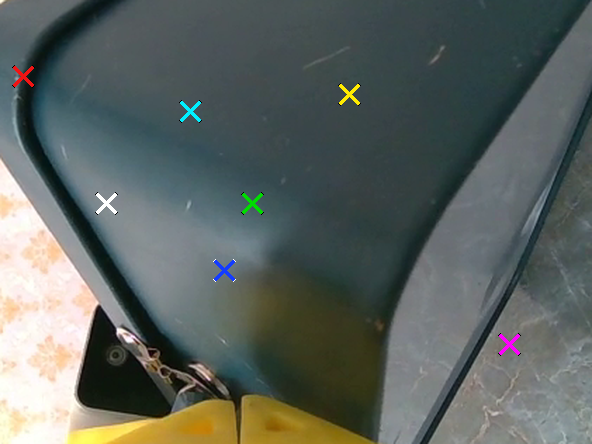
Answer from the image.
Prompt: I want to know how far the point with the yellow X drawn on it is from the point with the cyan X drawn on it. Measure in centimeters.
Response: 2.0 cm

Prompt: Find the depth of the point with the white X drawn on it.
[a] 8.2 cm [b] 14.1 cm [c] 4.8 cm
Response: [a] 8.2 cm

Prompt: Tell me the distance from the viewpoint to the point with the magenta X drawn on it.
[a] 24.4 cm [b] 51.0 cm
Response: [a] 24.4 cm

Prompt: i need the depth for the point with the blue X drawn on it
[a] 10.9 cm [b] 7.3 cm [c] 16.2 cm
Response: [b] 7.3 cm

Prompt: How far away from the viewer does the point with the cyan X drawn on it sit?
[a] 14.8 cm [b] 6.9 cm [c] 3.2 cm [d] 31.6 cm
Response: [b] 6.9 cm

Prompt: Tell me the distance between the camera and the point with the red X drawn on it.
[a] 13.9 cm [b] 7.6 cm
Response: [b] 7.6 cm

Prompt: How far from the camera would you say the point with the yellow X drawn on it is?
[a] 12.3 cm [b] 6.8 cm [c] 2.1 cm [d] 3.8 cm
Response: [b] 6.8 cm

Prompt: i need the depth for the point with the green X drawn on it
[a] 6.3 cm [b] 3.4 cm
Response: [a] 6.3 cm

